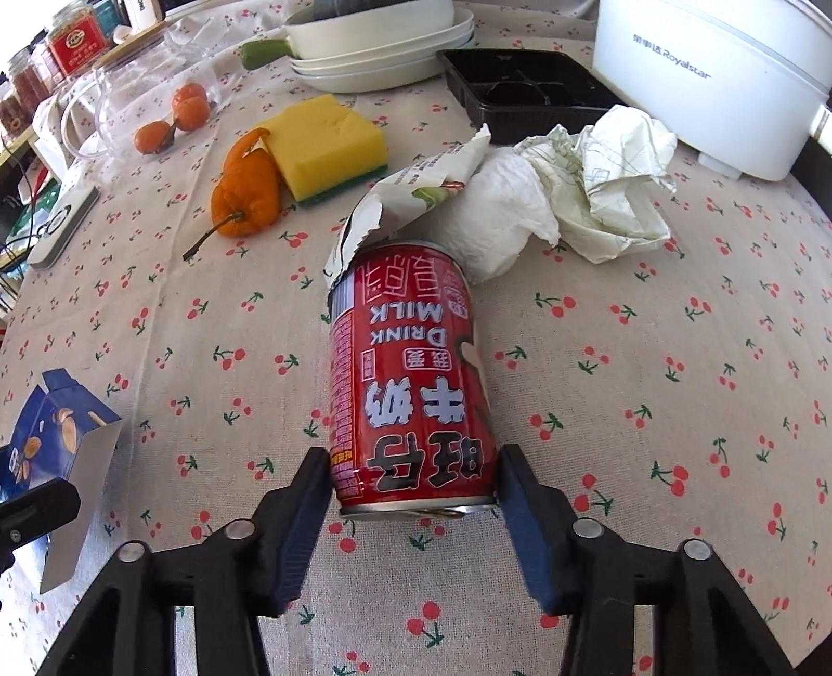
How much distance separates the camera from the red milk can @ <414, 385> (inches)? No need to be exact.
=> Approx. 4 in
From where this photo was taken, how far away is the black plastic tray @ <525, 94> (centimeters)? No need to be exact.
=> Approx. 21 cm
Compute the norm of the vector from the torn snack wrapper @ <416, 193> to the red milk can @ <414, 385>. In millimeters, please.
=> Approx. 71 mm
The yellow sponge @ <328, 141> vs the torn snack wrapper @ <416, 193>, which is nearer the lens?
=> The torn snack wrapper
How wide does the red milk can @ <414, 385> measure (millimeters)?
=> Approx. 46 mm
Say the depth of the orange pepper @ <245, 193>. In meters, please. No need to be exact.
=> Approx. 0.18 m
